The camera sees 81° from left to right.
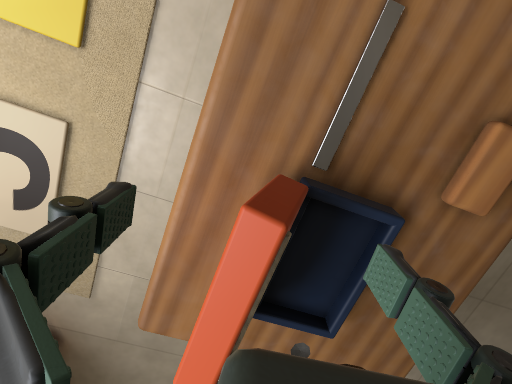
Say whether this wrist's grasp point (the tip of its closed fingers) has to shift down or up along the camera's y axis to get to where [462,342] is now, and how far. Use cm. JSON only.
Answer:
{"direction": "down", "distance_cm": 2.9}

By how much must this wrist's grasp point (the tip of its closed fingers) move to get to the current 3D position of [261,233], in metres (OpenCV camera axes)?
(0.005, 0.015, 0.111)

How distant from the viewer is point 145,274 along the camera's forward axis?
1483 mm

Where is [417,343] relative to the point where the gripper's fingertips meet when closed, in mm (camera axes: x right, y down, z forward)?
(67, 39, -46)

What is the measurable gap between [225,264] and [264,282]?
46mm

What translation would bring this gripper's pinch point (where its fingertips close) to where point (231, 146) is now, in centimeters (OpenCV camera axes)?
(-3.7, -9.3, 28.5)

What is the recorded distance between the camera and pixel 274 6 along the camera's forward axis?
39.0cm

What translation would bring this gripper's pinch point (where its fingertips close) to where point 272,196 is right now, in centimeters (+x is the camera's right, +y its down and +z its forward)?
(1.8, -1.9, 16.1)

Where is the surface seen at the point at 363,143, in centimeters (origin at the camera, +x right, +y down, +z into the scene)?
(16.6, -7.5, 46.2)

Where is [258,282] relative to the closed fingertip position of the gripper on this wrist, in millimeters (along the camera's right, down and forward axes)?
(3, 66, 126)

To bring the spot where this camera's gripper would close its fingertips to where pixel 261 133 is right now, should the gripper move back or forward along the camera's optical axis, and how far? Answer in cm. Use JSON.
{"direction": "forward", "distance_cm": 28.0}

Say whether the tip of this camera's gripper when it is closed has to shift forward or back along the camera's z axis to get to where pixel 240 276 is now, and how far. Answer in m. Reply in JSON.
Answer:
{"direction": "forward", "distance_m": 0.129}

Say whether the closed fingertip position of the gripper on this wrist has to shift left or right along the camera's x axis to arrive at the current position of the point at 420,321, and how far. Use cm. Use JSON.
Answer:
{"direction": "right", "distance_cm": 6.9}

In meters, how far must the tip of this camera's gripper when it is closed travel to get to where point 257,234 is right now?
0.114

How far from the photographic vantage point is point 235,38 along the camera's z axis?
1.320 ft

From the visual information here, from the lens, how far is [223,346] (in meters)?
0.328

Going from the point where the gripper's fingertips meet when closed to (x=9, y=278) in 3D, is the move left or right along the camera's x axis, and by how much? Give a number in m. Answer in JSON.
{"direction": "left", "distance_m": 0.067}

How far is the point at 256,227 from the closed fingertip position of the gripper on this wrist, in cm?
11.2

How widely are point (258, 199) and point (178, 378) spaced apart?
24.2 cm

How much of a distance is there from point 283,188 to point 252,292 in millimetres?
134
